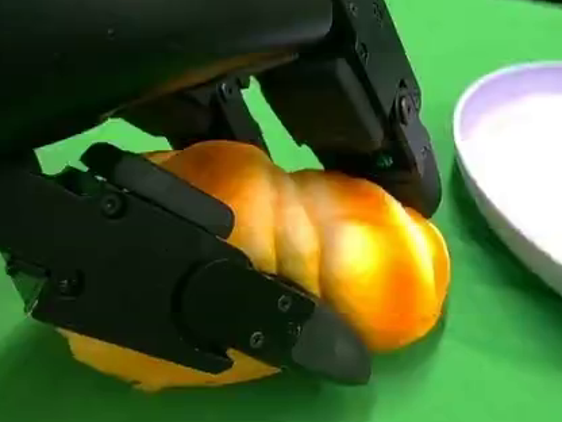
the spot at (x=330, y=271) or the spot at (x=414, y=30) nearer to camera Should be the spot at (x=330, y=271).
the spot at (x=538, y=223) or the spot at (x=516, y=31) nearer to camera Should be the spot at (x=538, y=223).
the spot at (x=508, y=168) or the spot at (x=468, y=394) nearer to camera Should be the spot at (x=468, y=394).
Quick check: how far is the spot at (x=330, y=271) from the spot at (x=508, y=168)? I'd say 12.0 cm.
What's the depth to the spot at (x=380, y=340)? Depth: 12.7 cm.
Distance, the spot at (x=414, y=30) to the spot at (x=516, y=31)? Somewhere around 7.5 cm.
